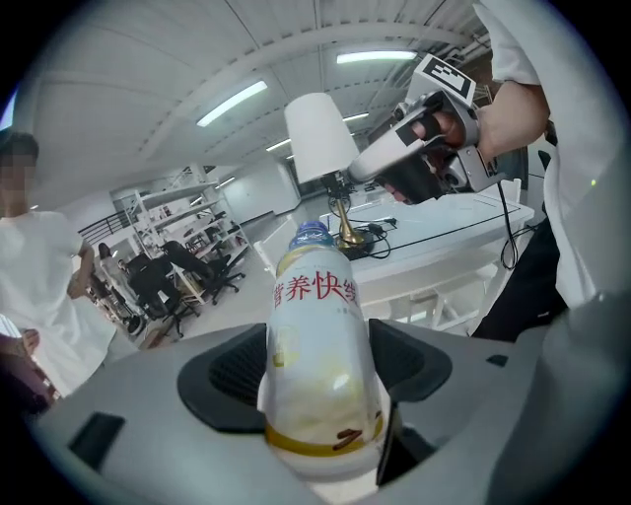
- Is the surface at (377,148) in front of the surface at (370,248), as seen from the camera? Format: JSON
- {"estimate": true}
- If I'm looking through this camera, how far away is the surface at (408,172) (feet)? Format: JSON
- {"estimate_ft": 0.5}
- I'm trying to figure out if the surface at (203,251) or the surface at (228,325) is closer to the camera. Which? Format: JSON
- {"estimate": "surface at (228,325)"}
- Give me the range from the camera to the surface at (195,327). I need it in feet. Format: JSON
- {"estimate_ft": 5.0}
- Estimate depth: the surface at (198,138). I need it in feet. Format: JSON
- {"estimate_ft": 7.3}
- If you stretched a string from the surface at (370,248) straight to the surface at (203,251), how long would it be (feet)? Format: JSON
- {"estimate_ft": 9.8}
